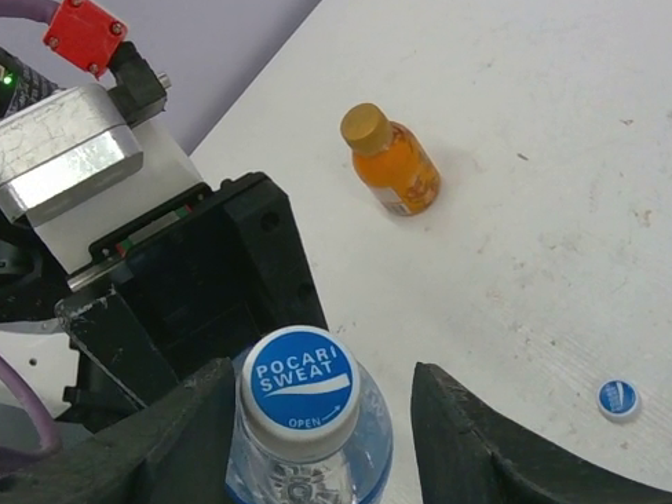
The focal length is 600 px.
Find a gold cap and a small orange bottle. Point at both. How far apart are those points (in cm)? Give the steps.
Gold cap: pixel (368, 134), depth ~ 51.0 cm
Small orange bottle: pixel (391, 164), depth ~ 53.5 cm
Difference in the image plane ~ 3.0 cm
Depth difference = 53.5 - 51.0 = 2.5 cm
Distance = sqrt(difference in the image plane**2 + depth difference**2) = sqrt(3.0**2 + 2.5**2) = 3.9 cm
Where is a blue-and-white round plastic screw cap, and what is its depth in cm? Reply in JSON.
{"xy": [618, 400], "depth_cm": 43.9}
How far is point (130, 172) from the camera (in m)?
0.192
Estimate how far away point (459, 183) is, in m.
0.587
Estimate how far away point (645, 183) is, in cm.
49.9
